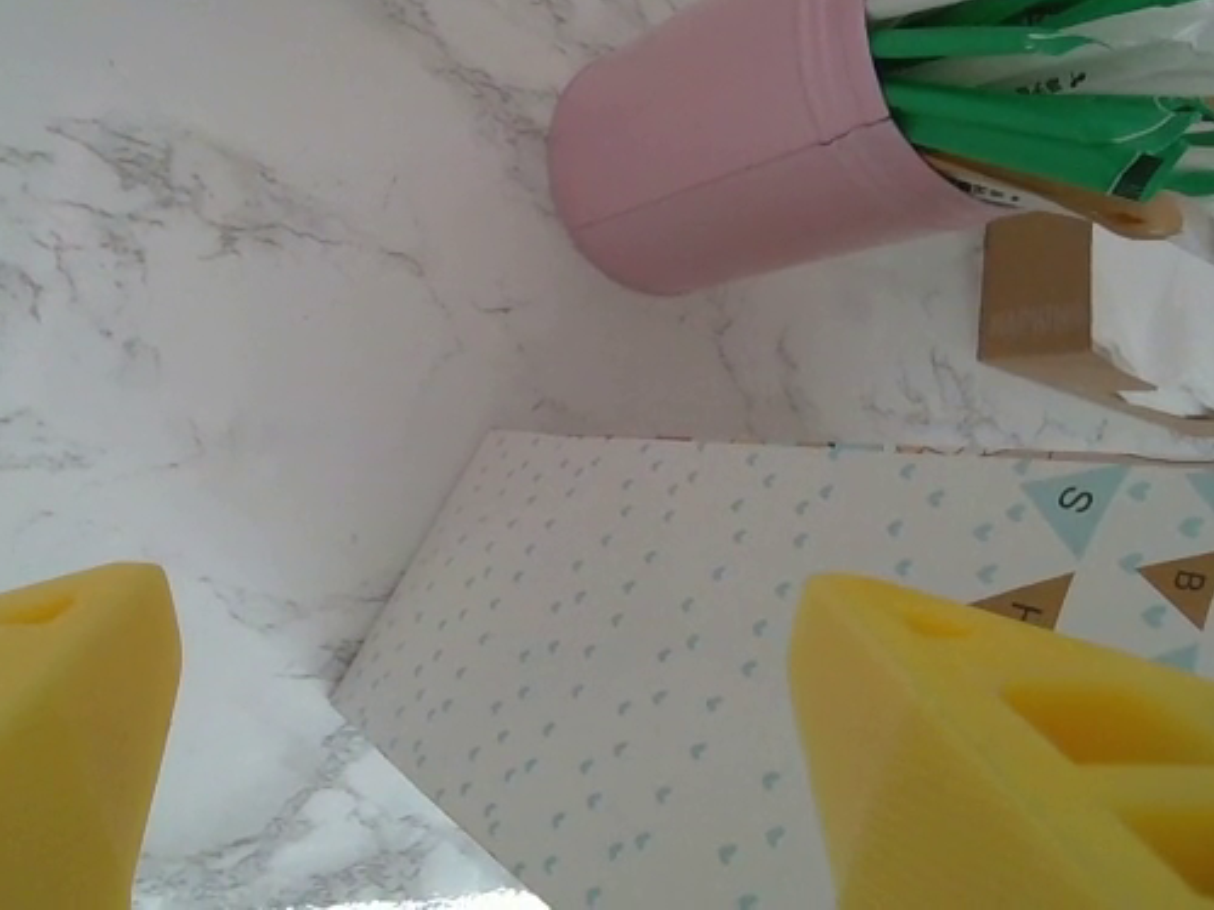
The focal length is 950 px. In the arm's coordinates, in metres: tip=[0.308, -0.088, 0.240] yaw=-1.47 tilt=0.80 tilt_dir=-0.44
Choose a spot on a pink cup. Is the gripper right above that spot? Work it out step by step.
Pink cup: pixel (732, 146)
Spot straight below the gripper: (147, 515)
Offset right in the picture ≈ 0.149 m
Offset up in the picture ≈ 0.115 m
Picture right, in the arm's axes = (cos(yaw), sin(yaw)) = (cos(-1.47), sin(-1.47)) = (0.101, -0.995)
Picture up, in the arm's axes = (-sin(yaw), cos(yaw)) = (0.995, 0.101)
Move = offset right * picture right + offset up * picture up = 0.149 * (0.101, -0.995) + 0.115 * (0.995, 0.101) = (0.129, -0.137) m
Goal = tip + move = (0.308, -0.088) + (0.129, -0.137) = (0.437, -0.225) m
Distance to move = sqrt(0.129^2 + (-0.137)^2) = 0.188 m
Lined up (within 0.02 m)? 0.188 >= 0.02, so no
